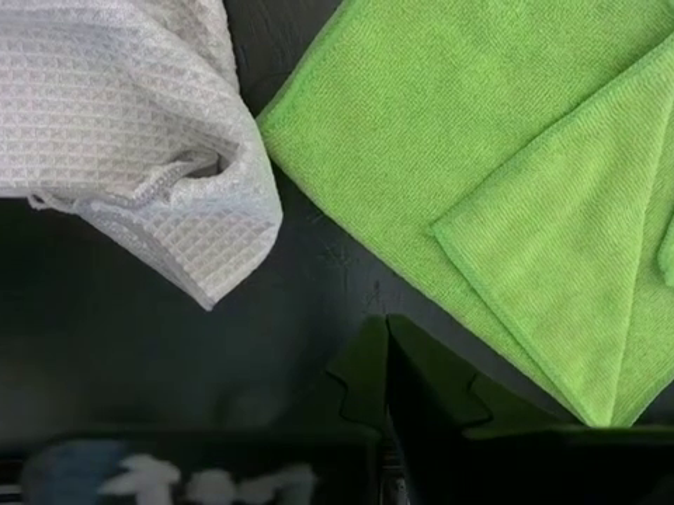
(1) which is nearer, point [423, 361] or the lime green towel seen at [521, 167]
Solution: point [423, 361]
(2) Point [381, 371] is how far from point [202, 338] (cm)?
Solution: 22.4 centimetres
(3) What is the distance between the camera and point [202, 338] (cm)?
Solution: 27.7 centimetres
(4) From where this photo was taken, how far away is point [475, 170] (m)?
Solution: 0.255 metres
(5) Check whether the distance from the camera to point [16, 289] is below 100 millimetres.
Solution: no
